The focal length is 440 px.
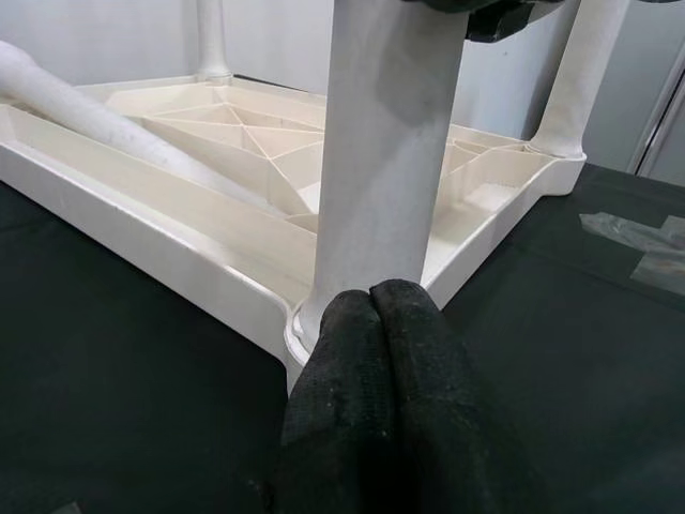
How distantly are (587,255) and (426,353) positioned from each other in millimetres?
300

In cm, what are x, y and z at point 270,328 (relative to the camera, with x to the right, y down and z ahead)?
(-3.0, 2.8, 17.2)

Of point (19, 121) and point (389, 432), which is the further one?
point (19, 121)

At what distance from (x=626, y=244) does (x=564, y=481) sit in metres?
0.24

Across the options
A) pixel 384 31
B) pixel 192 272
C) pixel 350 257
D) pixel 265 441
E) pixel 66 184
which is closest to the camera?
pixel 384 31

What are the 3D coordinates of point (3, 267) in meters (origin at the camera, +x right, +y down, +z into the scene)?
(-0.189, 0.006, 0.237)

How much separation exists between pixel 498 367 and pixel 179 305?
16.1 centimetres

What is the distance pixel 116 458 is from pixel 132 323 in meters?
0.07

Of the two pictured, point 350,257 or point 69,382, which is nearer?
point 350,257

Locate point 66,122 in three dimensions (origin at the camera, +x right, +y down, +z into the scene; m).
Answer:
(-0.196, -0.094, 0.301)

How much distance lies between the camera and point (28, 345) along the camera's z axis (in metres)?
0.20

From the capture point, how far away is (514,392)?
0.20 metres

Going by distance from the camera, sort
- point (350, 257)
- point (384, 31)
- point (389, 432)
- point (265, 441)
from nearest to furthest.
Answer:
point (389, 432)
point (384, 31)
point (350, 257)
point (265, 441)

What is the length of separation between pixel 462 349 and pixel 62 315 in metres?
0.21

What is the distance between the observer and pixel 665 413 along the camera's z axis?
0.19 metres

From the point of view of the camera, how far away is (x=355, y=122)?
0.375 ft

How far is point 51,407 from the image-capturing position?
0.560ft

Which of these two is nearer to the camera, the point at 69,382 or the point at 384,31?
the point at 384,31

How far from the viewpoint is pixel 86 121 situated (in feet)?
0.97

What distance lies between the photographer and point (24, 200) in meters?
0.29

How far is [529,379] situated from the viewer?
20.6 cm

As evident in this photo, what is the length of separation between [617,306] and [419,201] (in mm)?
207

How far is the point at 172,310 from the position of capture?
216 millimetres
